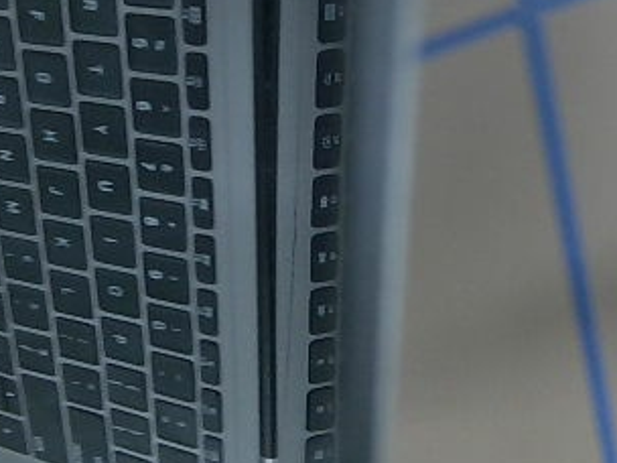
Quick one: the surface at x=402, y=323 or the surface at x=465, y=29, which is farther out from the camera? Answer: the surface at x=402, y=323
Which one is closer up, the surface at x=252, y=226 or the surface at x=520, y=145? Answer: Pretty sure it's the surface at x=252, y=226.
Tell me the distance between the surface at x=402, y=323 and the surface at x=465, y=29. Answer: My estimate is 16.6 centimetres.
